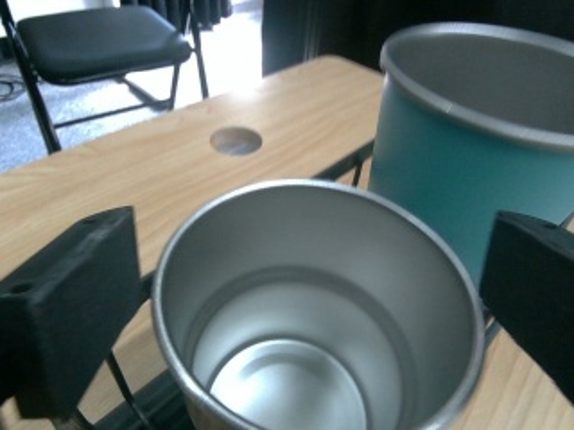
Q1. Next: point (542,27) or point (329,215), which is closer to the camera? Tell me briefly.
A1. Point (329,215) is in front.

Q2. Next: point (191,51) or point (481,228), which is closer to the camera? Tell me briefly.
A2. Point (481,228) is in front.

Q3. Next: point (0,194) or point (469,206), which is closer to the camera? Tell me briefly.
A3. Point (469,206) is in front.

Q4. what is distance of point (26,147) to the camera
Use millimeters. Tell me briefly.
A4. 1323 millimeters, roughly.

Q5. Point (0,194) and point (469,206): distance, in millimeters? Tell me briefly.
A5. Best guess: 323 millimeters.

